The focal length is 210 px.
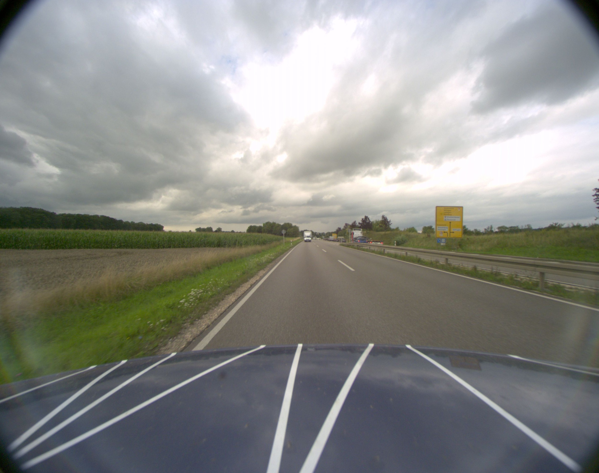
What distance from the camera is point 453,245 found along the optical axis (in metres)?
30.9

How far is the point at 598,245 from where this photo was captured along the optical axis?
694 inches

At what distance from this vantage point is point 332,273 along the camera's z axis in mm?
9288

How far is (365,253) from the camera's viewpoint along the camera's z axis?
19158 mm

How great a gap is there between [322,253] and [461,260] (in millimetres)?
12778

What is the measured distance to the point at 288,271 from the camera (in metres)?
10.2

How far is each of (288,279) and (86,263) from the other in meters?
11.4

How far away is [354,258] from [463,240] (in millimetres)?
26224

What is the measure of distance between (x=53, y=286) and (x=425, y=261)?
17.1 m

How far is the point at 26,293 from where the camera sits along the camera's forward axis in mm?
5742

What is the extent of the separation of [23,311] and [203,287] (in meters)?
3.66

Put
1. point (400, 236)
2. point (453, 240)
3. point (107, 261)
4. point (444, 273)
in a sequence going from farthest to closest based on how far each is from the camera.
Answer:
point (400, 236) → point (453, 240) → point (107, 261) → point (444, 273)

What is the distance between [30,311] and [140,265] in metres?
6.20

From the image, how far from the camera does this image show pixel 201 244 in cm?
2574

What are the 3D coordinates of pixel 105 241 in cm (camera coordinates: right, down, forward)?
(-2212, 31, 2389)

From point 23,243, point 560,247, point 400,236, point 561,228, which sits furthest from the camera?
point 400,236

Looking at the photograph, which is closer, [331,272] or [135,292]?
[135,292]

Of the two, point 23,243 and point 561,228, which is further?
point 561,228

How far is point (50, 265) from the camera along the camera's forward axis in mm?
10985

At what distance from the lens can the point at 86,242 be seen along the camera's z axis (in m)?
23.6

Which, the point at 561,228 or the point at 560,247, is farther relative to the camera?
the point at 561,228

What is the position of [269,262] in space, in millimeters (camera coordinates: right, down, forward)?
(-1961, 1511, 13356)

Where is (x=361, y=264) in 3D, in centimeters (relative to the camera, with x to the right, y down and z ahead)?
(356, 148, 1235)
